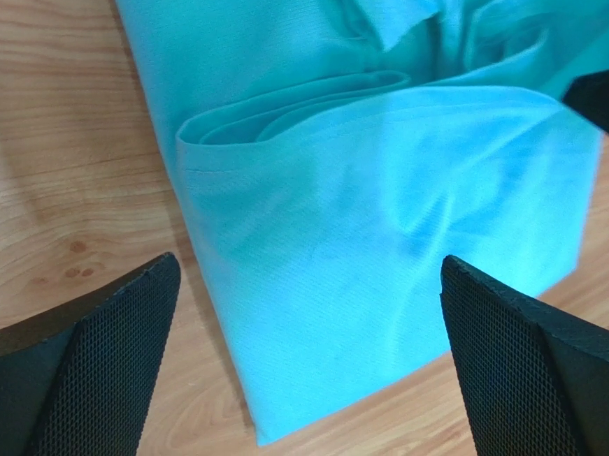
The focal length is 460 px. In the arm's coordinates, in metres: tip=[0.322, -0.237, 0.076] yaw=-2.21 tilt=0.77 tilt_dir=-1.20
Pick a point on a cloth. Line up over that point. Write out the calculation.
Cloth: at (356, 74)
Spot straight below the gripper: (269, 237)
Offset right in the picture ≈ 0.045 m
Offset up in the picture ≈ 0.063 m
Picture right, in the arm's axes = (cos(yaw), sin(yaw)) = (cos(-2.21), sin(-2.21)) = (-0.597, -0.803)
Picture up, in the arm's axes = (-sin(yaw), cos(yaw)) = (0.803, -0.597)
Move = offset right * picture right + offset up * picture up = 0.045 * (-0.597, -0.803) + 0.063 * (0.803, -0.597) = (0.024, -0.074) m
Goal = tip + move = (0.322, -0.237) + (0.024, -0.074) = (0.346, -0.311) m
Distance to move = sqrt(0.024^2 + (-0.074)^2) = 0.078 m
Already lined up (within 0.02 m)? 0.078 >= 0.02, so no
